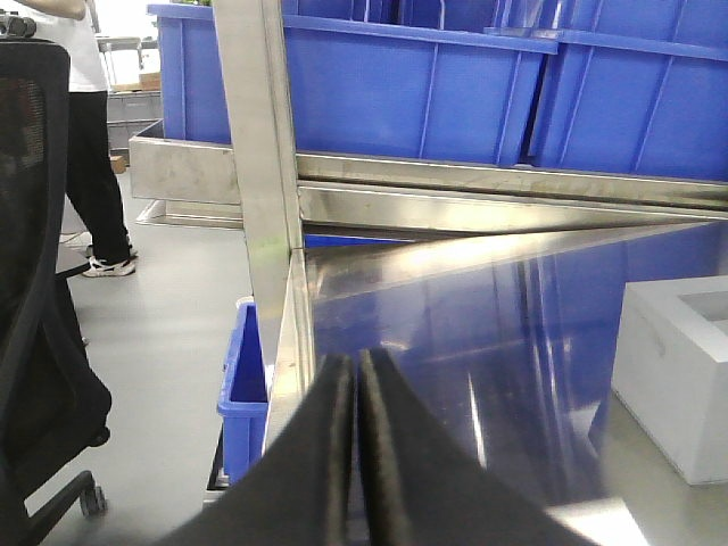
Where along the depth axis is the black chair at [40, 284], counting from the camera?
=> 78.7cm
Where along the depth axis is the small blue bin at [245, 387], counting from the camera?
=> 91.4cm
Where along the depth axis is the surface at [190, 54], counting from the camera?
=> 63.5cm
